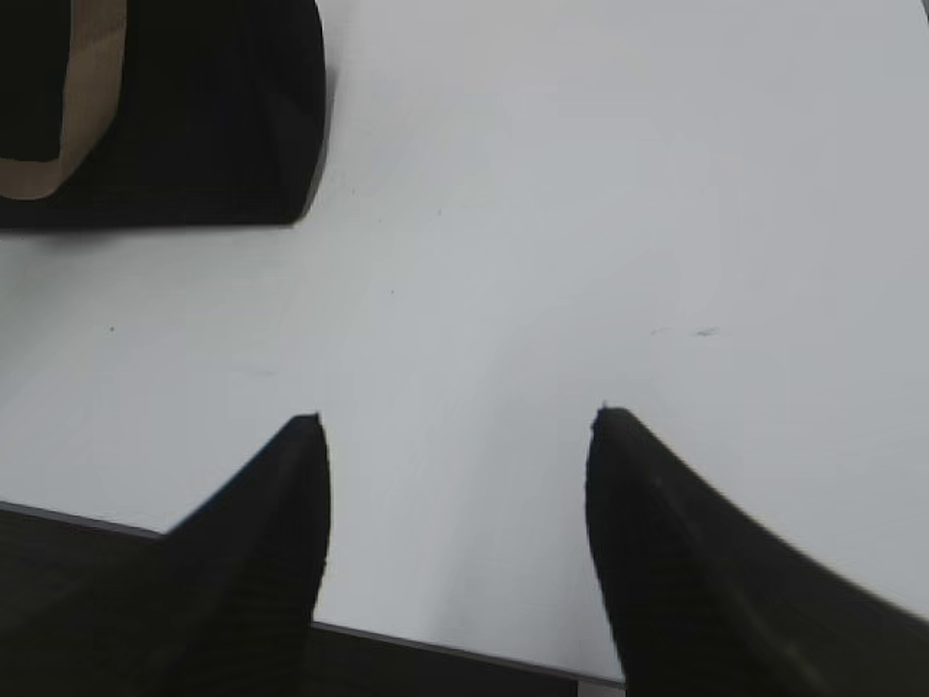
how far the bag located at 60,44 from gripper fingers
(in mm) No need to be exact. Format: JSON
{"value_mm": 347}
